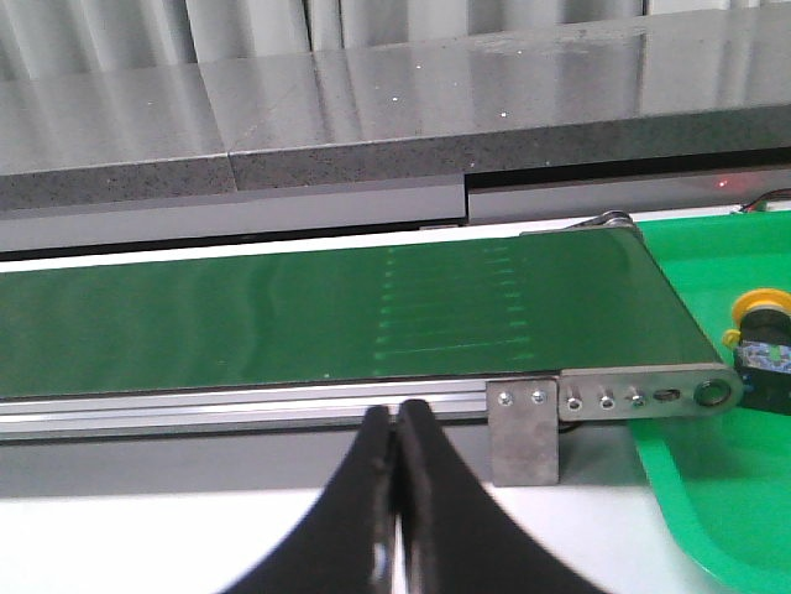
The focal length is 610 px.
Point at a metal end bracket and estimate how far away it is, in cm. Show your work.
Pixel: (525, 428)
Endpoints: (489, 434), (557, 432)
Size in pixels = sqrt((557 - 489)^2 + (434 - 432)^2) = 68 px
Physical size ≈ 3.3 cm
Depth = focal length * physical size / size in pixels = 610 * 3.3 / 68 = 29.6 cm
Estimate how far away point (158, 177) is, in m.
0.593
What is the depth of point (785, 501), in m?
0.291
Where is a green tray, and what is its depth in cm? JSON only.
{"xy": [723, 496], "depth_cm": 29.8}
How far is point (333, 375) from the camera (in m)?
0.306
